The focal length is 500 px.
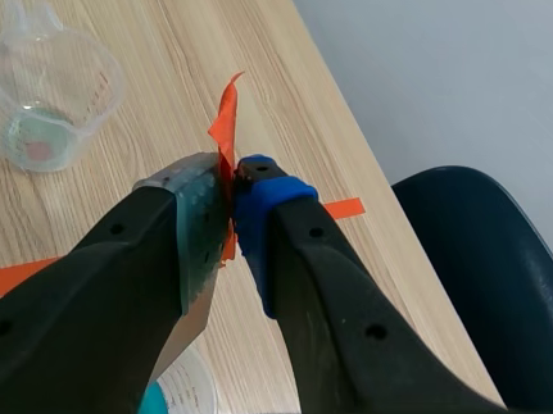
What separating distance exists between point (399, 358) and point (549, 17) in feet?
3.470

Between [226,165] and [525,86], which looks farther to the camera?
[525,86]

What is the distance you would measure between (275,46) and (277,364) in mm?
391

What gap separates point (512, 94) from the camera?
106.6cm

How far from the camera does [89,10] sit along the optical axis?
50.1cm

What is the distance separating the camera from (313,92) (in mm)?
626

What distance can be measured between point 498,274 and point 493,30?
58.4 cm

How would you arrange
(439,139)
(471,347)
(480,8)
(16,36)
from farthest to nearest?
1. (439,139)
2. (480,8)
3. (471,347)
4. (16,36)

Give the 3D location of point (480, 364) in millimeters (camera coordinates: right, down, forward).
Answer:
(221, 170, 555)

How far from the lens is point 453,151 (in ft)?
4.032

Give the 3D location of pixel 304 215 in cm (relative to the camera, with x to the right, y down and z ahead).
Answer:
(0.6, 0.2, 9.8)

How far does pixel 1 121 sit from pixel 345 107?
421 mm

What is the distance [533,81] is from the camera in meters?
1.033

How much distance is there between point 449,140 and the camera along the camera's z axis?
3.944 feet

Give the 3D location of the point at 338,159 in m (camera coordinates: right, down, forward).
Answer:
(0.073, -0.057, 0.591)

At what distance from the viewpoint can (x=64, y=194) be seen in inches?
15.85

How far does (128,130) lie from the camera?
0.461 meters

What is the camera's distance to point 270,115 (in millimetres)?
566

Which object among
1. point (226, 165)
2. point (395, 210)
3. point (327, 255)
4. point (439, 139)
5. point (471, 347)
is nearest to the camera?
point (327, 255)

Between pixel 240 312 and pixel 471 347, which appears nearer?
pixel 240 312

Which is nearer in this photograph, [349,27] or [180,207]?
[180,207]

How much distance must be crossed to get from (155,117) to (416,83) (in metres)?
0.759

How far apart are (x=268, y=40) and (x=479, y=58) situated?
579mm
